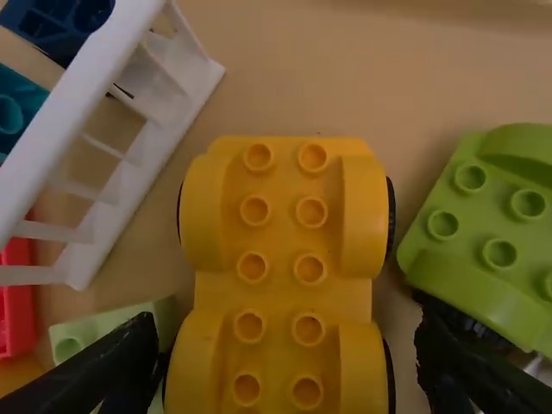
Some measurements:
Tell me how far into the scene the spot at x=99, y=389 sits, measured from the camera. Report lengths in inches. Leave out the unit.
2.6
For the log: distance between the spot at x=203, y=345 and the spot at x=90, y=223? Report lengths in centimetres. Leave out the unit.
6.7
